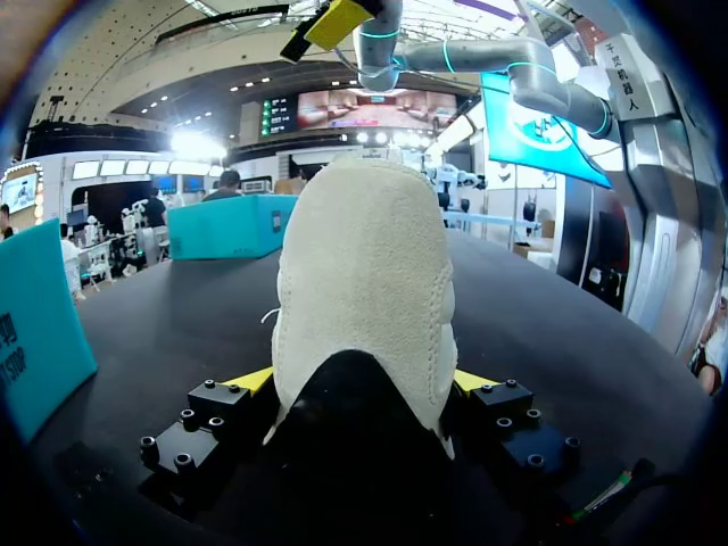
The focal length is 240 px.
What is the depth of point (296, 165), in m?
5.55
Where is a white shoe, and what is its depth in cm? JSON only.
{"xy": [365, 275], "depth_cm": 7.3}
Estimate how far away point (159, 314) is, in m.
0.22
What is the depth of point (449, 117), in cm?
478.9
